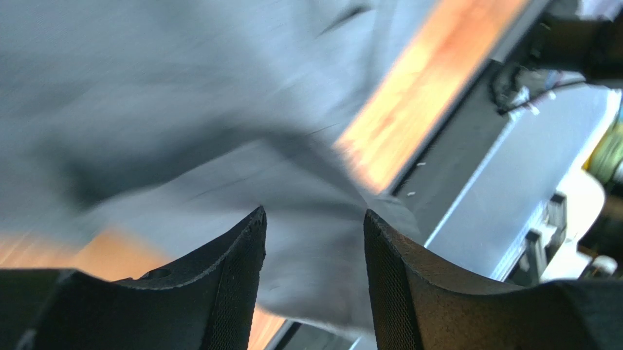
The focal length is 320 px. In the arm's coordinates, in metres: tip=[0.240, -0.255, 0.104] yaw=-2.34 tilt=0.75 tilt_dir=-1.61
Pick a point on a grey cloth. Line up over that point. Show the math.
Grey cloth: at (182, 101)
Where the gripper would land: (237, 159)
Offset right in the image ≈ -0.032 m
Offset up in the image ≈ 0.044 m
Image right, in the arm's axes = (cos(yaw), sin(yaw)) = (cos(-2.34), sin(-2.34)) = (-0.696, -0.718)
Image up, in the arm's axes = (-sin(yaw), cos(yaw)) = (0.718, -0.696)
Move = offset right × image right + offset up × image up = -0.032 × (-0.696, -0.718) + 0.044 × (0.718, -0.696) = (0.054, -0.008) m
Goal = tip + move = (0.240, -0.255) + (0.054, -0.008) = (0.294, -0.263) m
Length of the move = √(0.054² + (-0.008)²) = 0.055 m
Lined up already (within 0.02 m)? 0.055 ≥ 0.02, so no
